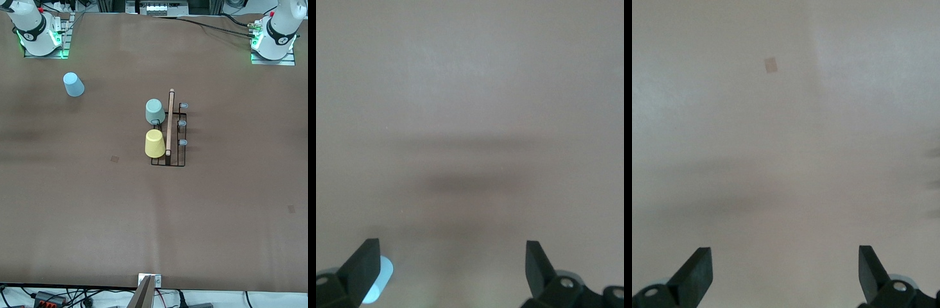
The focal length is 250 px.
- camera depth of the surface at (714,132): 56.7 cm.
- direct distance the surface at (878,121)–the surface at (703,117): 39.1 cm.
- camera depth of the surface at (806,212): 59.1 cm.
